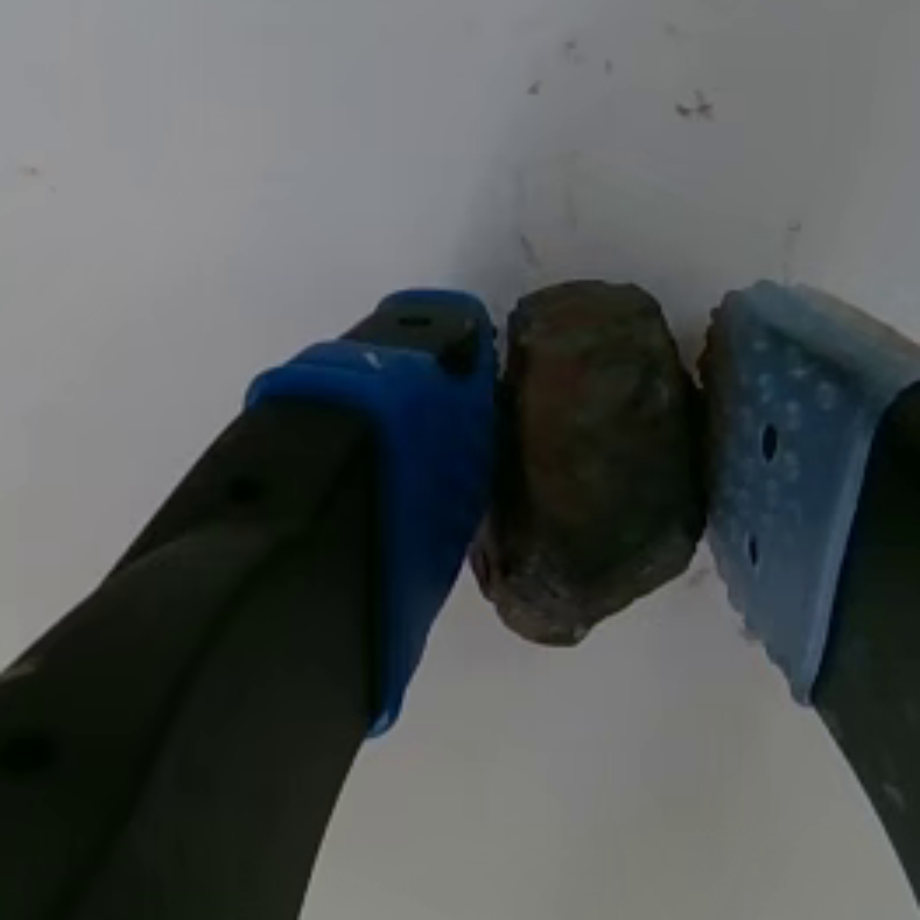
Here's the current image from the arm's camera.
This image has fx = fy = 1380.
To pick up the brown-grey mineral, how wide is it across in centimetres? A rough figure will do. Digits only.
2
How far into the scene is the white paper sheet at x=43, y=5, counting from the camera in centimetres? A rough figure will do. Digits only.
11
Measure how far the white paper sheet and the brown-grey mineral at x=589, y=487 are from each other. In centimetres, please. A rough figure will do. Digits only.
6
